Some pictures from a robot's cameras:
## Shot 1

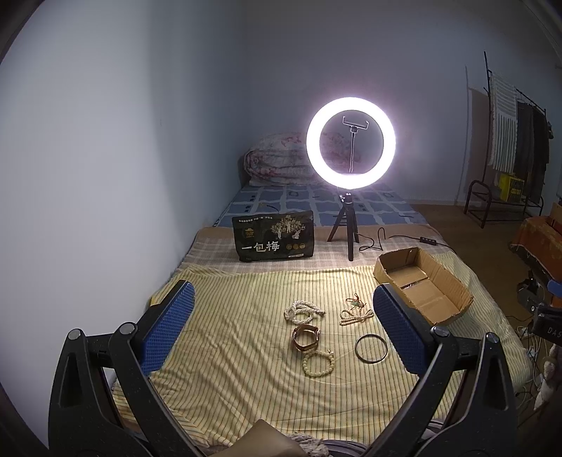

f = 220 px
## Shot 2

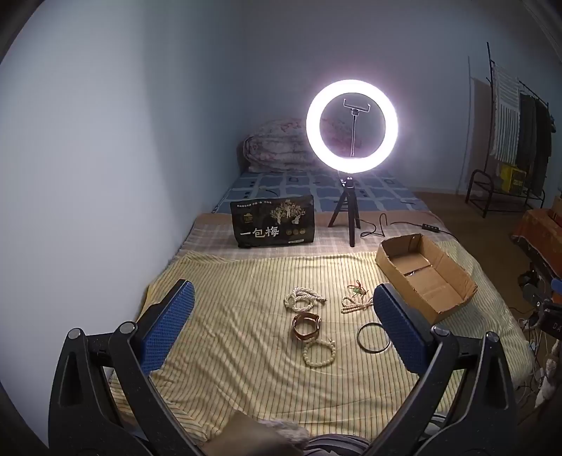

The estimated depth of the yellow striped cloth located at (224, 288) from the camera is 498 millimetres.
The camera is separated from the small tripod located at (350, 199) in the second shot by 626 millimetres.
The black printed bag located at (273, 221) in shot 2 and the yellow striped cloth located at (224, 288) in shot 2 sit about 237 millimetres from each other.
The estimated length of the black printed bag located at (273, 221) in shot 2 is 239 millimetres.
